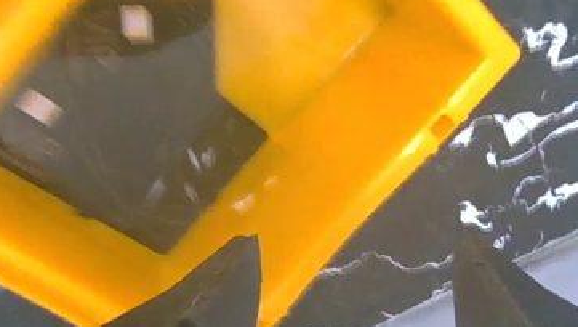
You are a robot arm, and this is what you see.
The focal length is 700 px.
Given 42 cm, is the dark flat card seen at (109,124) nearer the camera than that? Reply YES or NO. YES
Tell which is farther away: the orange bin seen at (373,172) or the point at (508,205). the point at (508,205)
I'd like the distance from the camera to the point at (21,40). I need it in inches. 7.1 in
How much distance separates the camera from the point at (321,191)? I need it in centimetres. 24.1 cm
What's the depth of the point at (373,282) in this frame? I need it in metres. 0.332 m
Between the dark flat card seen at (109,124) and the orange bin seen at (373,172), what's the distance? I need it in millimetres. 103 mm
